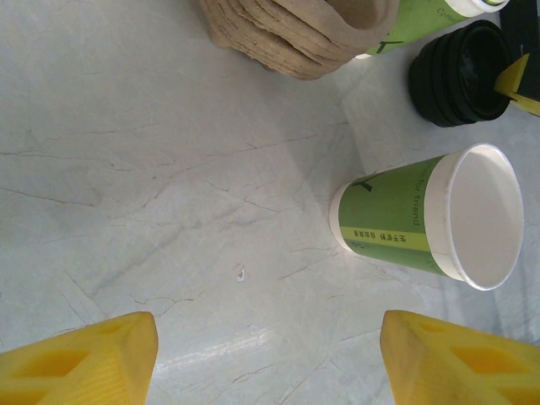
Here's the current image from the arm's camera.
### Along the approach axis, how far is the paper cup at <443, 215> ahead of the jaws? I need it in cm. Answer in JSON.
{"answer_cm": 8.9}

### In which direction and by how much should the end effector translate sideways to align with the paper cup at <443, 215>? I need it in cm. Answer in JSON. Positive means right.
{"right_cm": 9.6}

